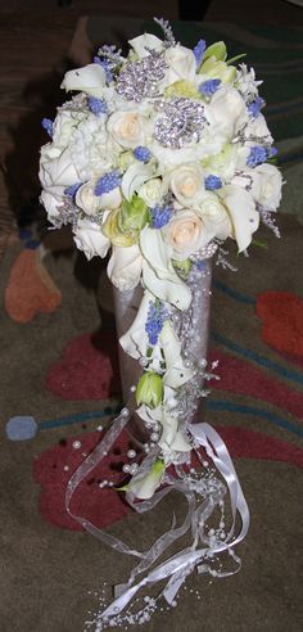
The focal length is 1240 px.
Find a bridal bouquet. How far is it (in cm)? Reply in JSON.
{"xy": [159, 202], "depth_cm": 131.6}
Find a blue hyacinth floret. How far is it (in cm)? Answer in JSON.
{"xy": [154, 321], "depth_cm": 138.7}
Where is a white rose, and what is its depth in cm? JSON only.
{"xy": [226, 112], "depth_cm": 130.5}
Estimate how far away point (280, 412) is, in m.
1.738
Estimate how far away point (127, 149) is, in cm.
132.0
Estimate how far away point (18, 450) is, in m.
1.697
